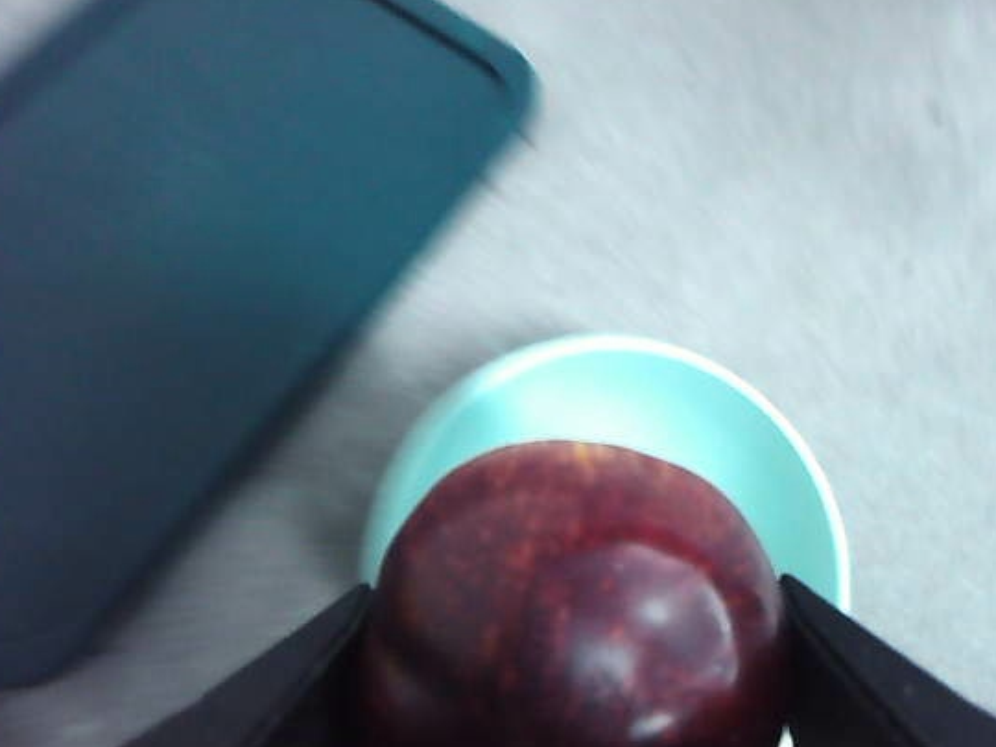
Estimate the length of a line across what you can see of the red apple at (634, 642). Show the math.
True span ≈ 5.2 cm
Opposite edges: (364, 642), (784, 642)
Apparent span = 784 - 364 = 420 px
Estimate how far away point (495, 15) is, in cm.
33.2
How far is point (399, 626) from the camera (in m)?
0.10
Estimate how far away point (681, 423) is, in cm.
25.3
